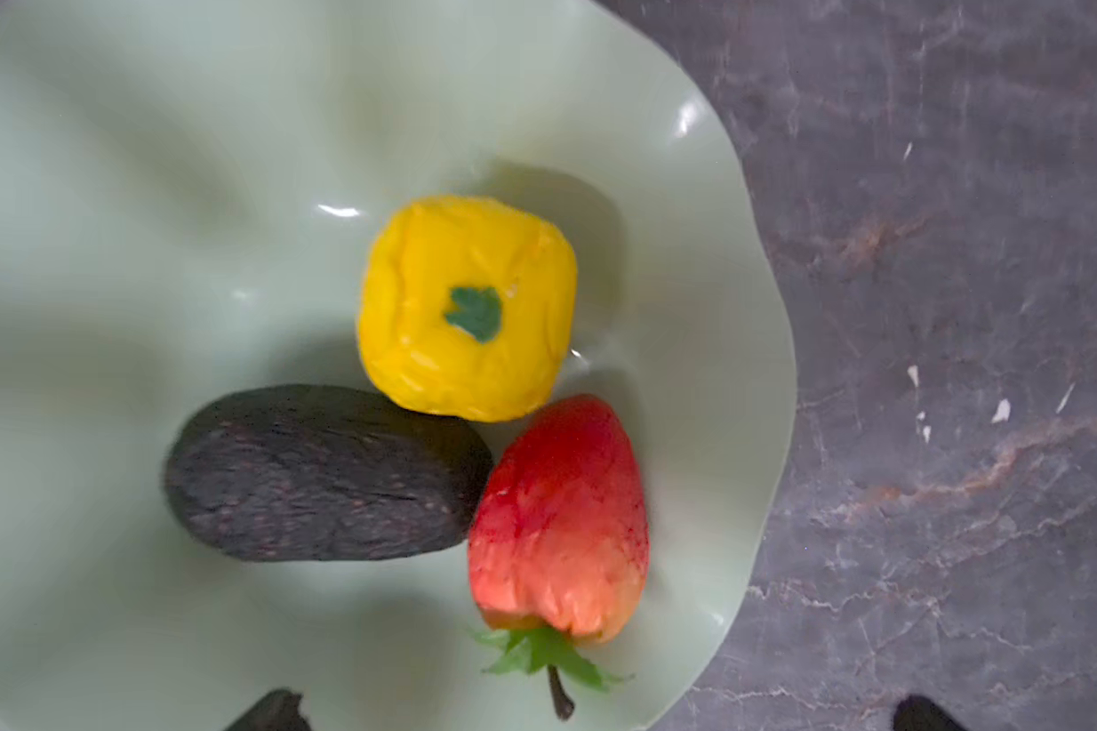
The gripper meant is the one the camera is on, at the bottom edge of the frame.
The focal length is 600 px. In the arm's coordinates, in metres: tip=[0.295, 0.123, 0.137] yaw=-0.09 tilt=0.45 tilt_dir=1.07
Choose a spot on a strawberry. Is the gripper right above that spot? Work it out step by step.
Strawberry: pixel (558, 544)
Going straight down, the gripper lands at: (558, 577)
Offset right in the picture ≈ 0.000 m
Offset up in the picture ≈ 0.007 m
Picture right, in the arm's axes = (cos(yaw), sin(yaw)) = (cos(-0.09), sin(-0.09)) = (0.996, -0.090)
Picture up, in the arm's axes = (-sin(yaw), cos(yaw)) = (0.090, 0.996)
Move = offset right × picture right + offset up × picture up = 0.000 × (0.996, -0.090) + 0.007 × (0.090, 0.996) = (0.001, 0.007) m
New position = tip + move = (0.295, 0.123) + (0.001, 0.007) = (0.296, 0.130) m
Distance to move = √(0.001² + 0.007²) = 0.007 m
Lined up (within 0.02 m)? 0.007 < 0.02, so yes
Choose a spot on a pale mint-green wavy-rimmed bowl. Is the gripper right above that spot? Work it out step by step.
Pale mint-green wavy-rimmed bowl: pixel (143, 173)
Going straight down, the gripper lands at: (558, 577)
Offset right in the picture ≈ -0.104 m
Offset up in the picture ≈ 0.098 m
Picture right, in the arm's axes = (cos(yaw), sin(yaw)) = (cos(-0.09), sin(-0.09)) = (0.996, -0.090)
Picture up, in the arm's axes = (-sin(yaw), cos(yaw)) = (0.090, 0.996)
Move = offset right × picture right + offset up × picture up = -0.104 × (0.996, -0.090) + 0.098 × (0.090, 0.996) = (-0.095, 0.107) m
New position = tip + move = (0.295, 0.123) + (-0.095, 0.107) = (0.200, 0.230) m
Distance to move = √((-0.095)² + 0.107²) = 0.143 m
Lined up (within 0.02 m)? 0.143 ≥ 0.02, so no
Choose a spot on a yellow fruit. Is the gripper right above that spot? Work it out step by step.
Yellow fruit: pixel (475, 270)
Going straight down, the gripper lands at: (558, 577)
Offset right in the picture ≈ -0.020 m
Offset up in the picture ≈ 0.073 m
Picture right, in the arm's axes = (cos(yaw), sin(yaw)) = (cos(-0.09), sin(-0.09)) = (0.996, -0.090)
Picture up, in the arm's axes = (-sin(yaw), cos(yaw)) = (0.090, 0.996)
Move = offset right × picture right + offset up × picture up = -0.020 × (0.996, -0.090) + 0.073 × (0.090, 0.996) = (-0.013, 0.075) m
New position = tip + move = (0.295, 0.123) + (-0.013, 0.075) = (0.282, 0.198) m
Distance to move = √((-0.013)² + 0.075²) = 0.076 m
Lined up (within 0.02 m)? 0.076 ≥ 0.02, so no
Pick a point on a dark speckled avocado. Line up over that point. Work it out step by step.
Dark speckled avocado: pixel (303, 474)
Going straight down, the gripper lands at: (558, 577)
Offset right in the picture ≈ -0.065 m
Offset up in the picture ≈ 0.023 m
Picture right, in the arm's axes = (cos(yaw), sin(yaw)) = (cos(-0.09), sin(-0.09)) = (0.996, -0.090)
Picture up, in the arm's axes = (-sin(yaw), cos(yaw)) = (0.090, 0.996)
Move = offset right × picture right + offset up × picture up = -0.065 × (0.996, -0.090) + 0.023 × (0.090, 0.996) = (-0.063, 0.029) m
New position = tip + move = (0.295, 0.123) + (-0.063, 0.029) = (0.232, 0.152) m
Distance to move = √((-0.063)² + 0.029²) = 0.069 m
Lined up before moving (within 0.02 m)? 0.069 ≥ 0.02, so no
